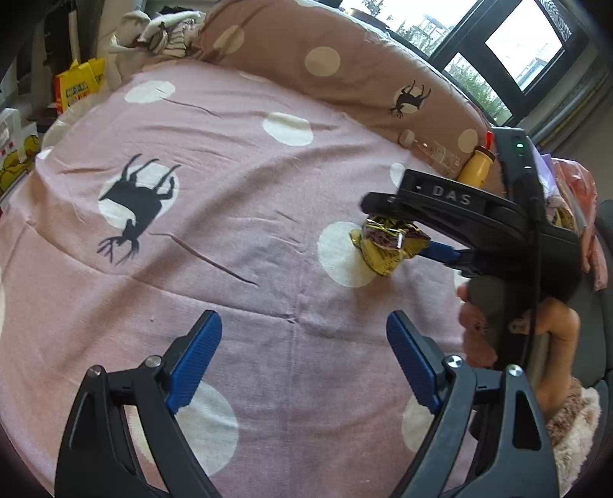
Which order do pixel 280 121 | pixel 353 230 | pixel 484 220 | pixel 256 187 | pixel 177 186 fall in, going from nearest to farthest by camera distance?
pixel 484 220 → pixel 177 186 → pixel 256 187 → pixel 353 230 → pixel 280 121

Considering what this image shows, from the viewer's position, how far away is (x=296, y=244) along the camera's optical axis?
0.635 ft

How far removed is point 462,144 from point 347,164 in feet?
1.30

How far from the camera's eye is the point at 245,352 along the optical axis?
137 mm

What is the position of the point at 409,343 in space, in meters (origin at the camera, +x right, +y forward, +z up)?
(0.043, 0.086, -0.038)

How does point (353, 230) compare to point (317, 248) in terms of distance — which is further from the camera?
point (353, 230)

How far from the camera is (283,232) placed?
0.19m

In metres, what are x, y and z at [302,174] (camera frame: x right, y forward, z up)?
(-0.005, 0.235, 0.080)

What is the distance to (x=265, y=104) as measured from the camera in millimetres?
275

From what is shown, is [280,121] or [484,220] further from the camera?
[280,121]

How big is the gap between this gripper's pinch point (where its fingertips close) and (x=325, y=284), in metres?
0.06

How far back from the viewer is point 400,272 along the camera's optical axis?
0.759 ft

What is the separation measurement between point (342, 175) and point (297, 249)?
125 mm

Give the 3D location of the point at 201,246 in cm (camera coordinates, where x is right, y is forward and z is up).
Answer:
(-7.5, 15.5, 0.3)

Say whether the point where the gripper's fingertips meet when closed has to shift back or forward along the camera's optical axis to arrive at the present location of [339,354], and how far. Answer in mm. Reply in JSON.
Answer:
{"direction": "forward", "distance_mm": 32}

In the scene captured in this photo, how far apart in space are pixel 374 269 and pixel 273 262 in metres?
0.09

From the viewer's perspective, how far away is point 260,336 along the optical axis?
14.6 centimetres

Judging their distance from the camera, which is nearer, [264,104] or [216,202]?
[216,202]

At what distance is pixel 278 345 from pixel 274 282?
1.81 inches

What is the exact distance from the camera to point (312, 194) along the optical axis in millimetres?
229

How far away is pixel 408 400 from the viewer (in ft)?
0.53

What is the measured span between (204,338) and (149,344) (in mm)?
55

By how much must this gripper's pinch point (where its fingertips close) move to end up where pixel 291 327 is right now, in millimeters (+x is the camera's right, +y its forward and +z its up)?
(-11, 28, -19)

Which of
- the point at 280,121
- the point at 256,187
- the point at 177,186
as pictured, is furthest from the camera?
the point at 280,121

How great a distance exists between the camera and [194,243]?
152mm

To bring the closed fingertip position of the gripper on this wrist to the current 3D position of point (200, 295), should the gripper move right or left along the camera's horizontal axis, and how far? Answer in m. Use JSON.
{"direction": "left", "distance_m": 0.070}

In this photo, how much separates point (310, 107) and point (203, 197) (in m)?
0.26
